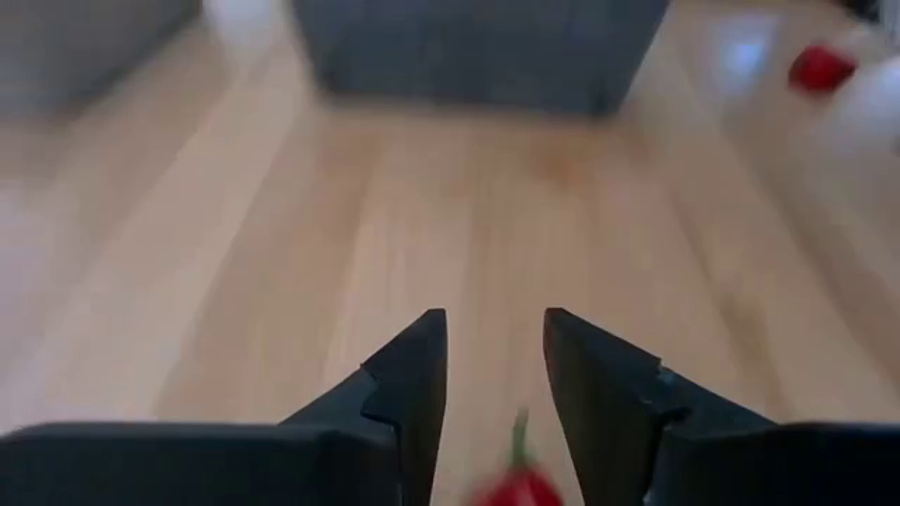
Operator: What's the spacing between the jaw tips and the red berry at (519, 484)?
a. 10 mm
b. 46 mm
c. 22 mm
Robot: b
